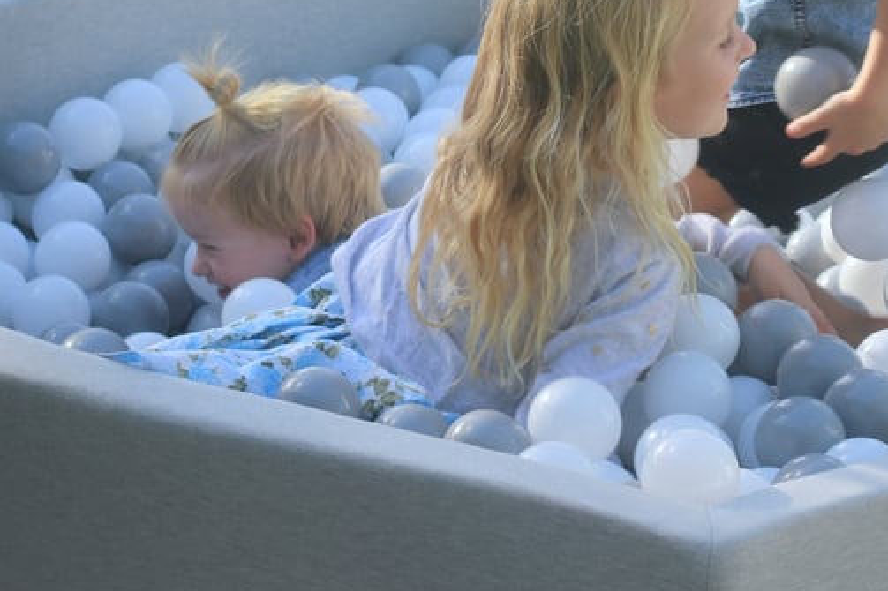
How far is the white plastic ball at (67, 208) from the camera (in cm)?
278.3
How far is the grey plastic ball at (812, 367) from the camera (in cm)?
230.9
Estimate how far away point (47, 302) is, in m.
2.54
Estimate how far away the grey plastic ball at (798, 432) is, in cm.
213.9
